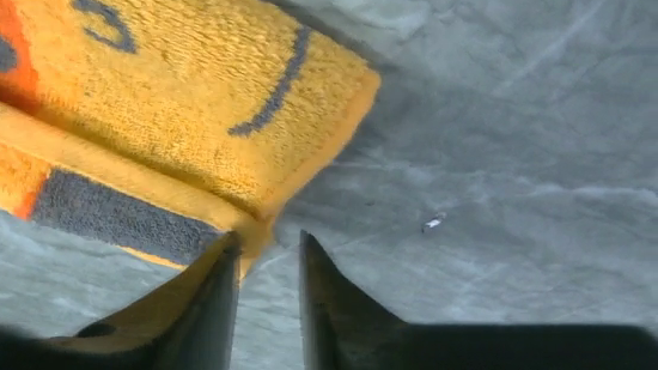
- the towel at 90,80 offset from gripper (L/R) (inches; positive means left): +1.7
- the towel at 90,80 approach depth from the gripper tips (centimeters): 1.5
